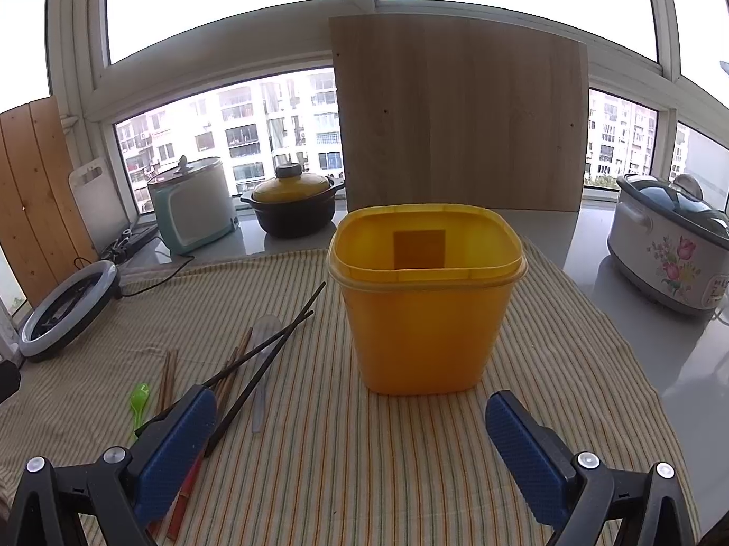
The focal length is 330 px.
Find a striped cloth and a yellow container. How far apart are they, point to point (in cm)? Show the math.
Striped cloth: at (361, 499), depth ≈ 21.1 cm
Yellow container: at (426, 277), depth ≈ 19.4 cm
Gap in the image plane ≈ 17.0 cm
Depth gap = 21.1 - 19.4 = 1.7 cm
Total distance = √(gap in the image plane² + depth gap²) = √(17.0² + 1.7²) = 17.1 cm
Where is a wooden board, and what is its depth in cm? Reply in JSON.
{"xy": [455, 110], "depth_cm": 53.3}
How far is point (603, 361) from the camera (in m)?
0.28
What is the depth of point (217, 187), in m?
0.57
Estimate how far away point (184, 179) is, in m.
0.51
